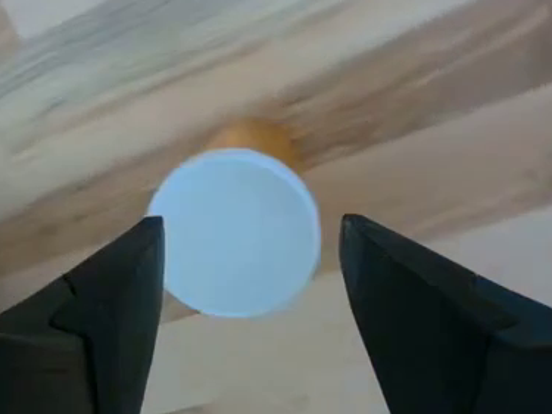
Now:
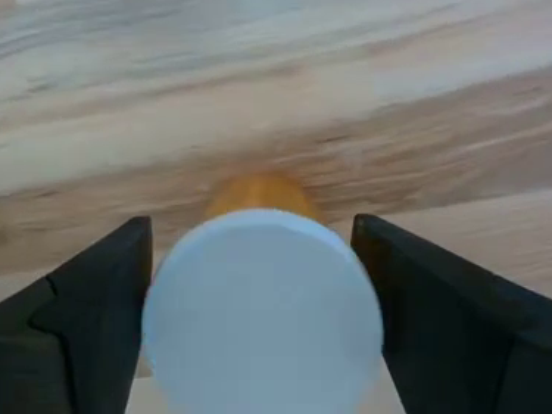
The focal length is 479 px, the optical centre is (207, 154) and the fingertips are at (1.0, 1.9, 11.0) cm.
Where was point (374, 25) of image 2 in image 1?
out of view
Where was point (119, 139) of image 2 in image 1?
[128, 133]
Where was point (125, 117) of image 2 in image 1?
[128, 114]
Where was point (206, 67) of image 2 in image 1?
[184, 60]
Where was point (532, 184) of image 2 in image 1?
[475, 104]
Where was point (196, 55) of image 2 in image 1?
[173, 53]
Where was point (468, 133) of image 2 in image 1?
[411, 71]
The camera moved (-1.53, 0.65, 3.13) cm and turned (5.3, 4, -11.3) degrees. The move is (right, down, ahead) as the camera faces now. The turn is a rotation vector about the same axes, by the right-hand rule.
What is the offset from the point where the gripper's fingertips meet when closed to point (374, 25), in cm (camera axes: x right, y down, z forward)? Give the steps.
Match in image 1: out of view, so can't triangulate
Depth: about 14.2 cm
Right of the camera = (x - centre x) * depth / focal length = (374 - 207) * 14.2 / 479 = 5.0 cm
Down from the camera = (y - centre y) * depth / focal length = (25 - 154) * 14.2 / 479 = -3.8 cm
Offset = (right, down, depth) - fingertips = (5.0, -3.8, 14.2) - (1.0, 1.9, 11.0) = (4.0, -5.7, 3.2) cm
If I closed now, would that point be between the fingertips? no
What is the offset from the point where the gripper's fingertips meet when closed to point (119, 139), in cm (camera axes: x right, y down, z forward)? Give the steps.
Match in image 1: (128, 133)
Lens distortion: small
Corrected for the turn = (128, 133) rotated by (-5.3, -4, 11.3) degrees = (95, 158)
Parallax in x = 95 - 119 = -24 px
Pixels from centre = 95 - 207 = -112 px
Depth = (focal length * move right - pixels from centre * move ahead) / parallax = (479 * (-1.53) - (-112) * 3.13) / (-24) = (-732.87 - (-350.56)) / (-24) = -382.31 / (-24) = 15.9 cm
Right of the camera = (x - centre x) * depth / focal length = (119 - 207) * 15.9 / 479 = -2.9 cm
Down from the camera = (y - centre y) * depth / focal length = (139 - 154) * 15.9 / 479 = -0.5 cm
Offset = (right, down, depth) - fingertips = (-2.9, -0.5, 15.9) - (1.0, 1.9, 11.0) = (-3.9, -2.4, 4.9) cm
If I closed now, would that point be between the fingertips? no
